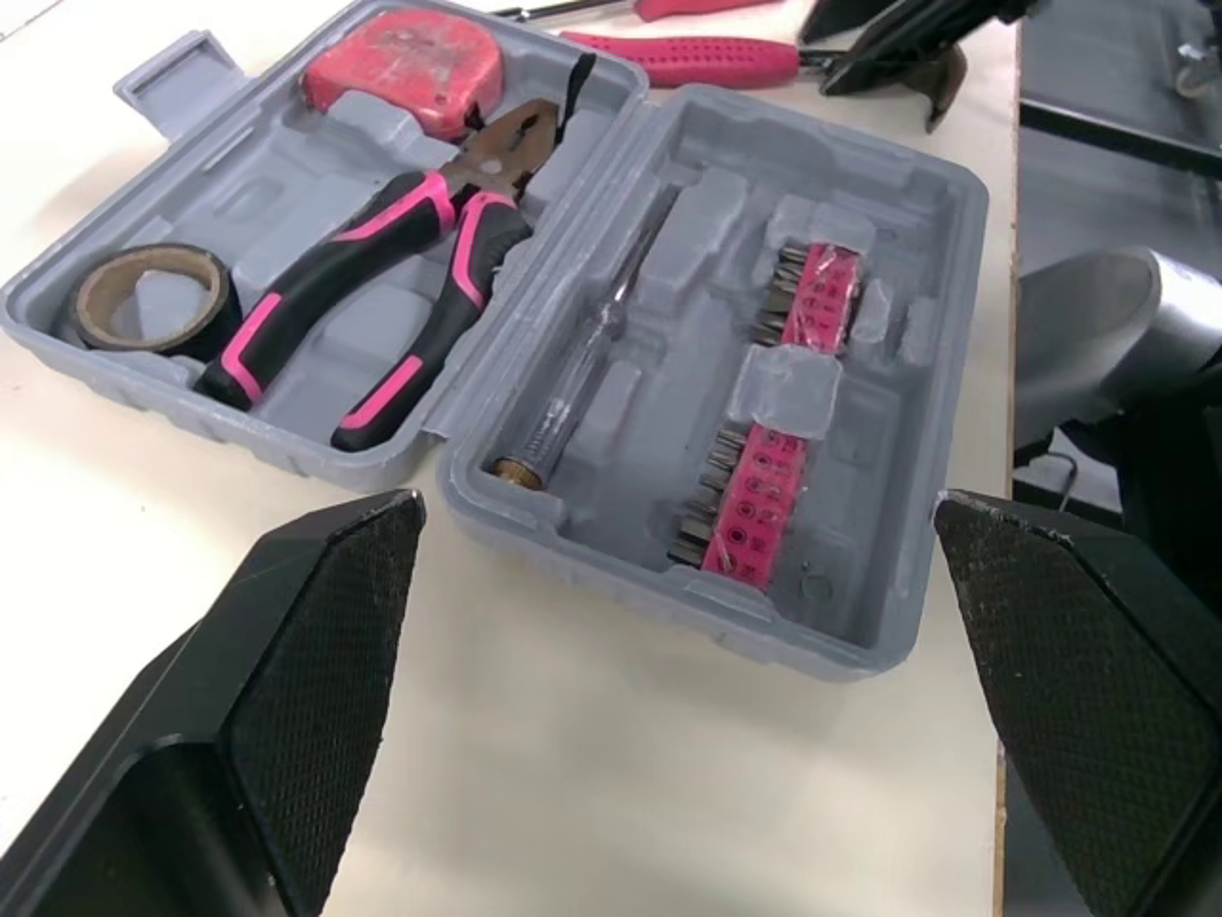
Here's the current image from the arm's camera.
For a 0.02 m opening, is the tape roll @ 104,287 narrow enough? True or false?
False

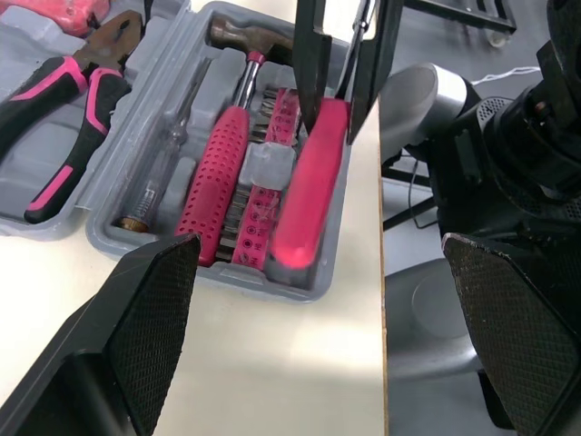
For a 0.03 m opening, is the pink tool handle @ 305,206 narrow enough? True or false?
True

